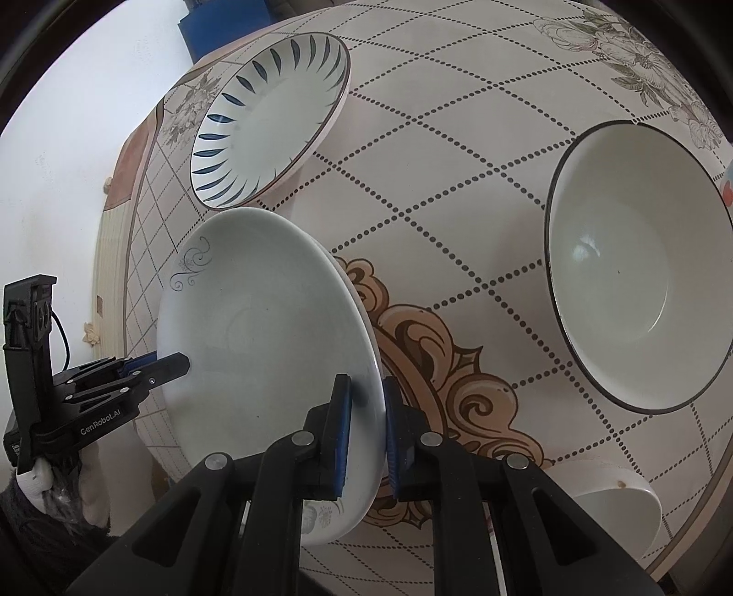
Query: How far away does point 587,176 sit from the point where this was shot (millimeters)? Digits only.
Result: 107
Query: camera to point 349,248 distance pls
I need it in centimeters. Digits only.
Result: 17.2
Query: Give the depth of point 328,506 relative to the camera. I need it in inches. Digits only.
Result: 4.5
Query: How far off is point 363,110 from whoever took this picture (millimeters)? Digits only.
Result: 163
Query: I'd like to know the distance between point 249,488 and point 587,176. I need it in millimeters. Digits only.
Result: 205
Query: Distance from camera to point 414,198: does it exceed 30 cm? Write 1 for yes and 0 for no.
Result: 0
